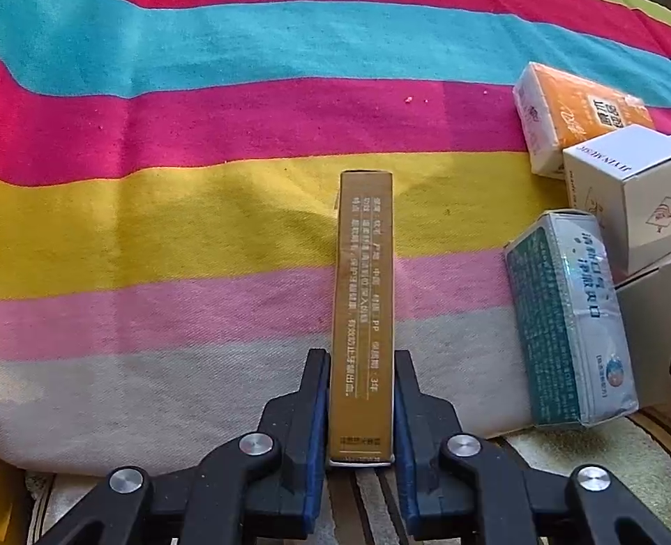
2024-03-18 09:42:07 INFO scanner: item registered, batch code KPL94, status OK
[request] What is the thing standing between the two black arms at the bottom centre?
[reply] It is a slim gold-brown box with pale printed writing on it.
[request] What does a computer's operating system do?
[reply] It manages the computer's hardware and lets other programs run on it.
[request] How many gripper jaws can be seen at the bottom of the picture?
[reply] There are two gripper jaws.
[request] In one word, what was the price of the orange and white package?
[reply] Unknown
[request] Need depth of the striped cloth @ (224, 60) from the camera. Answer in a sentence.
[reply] The camera sees the striped cloth @ (224, 60) at a depth of 0.172 metres.
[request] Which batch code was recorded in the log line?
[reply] The batch code recorded was KPL94.
